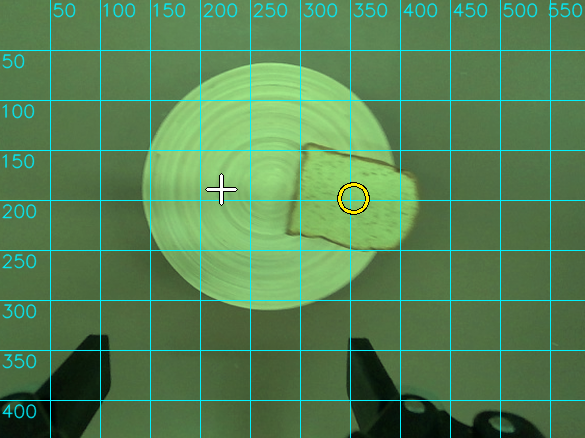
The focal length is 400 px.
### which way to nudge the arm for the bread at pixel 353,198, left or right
Right

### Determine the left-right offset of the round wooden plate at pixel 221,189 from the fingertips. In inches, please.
1.3 in to the left

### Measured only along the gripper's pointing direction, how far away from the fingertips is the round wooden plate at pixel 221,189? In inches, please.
13.6 in

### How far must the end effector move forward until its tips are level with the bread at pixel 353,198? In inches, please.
12.3 in

